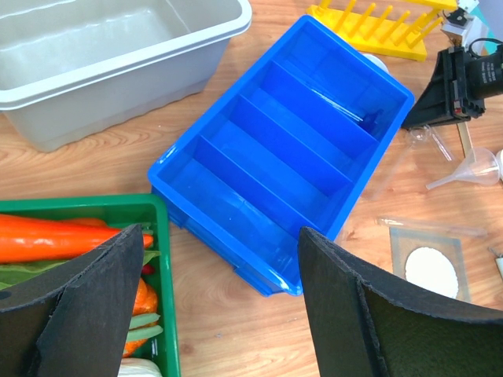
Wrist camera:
To centre the carrot at <33, 238> in view, should the wrist camera pan right or left?
left

If the centre marker had to be moved to sit on the carrot at <33, 238>, should the marker go right or left?
left

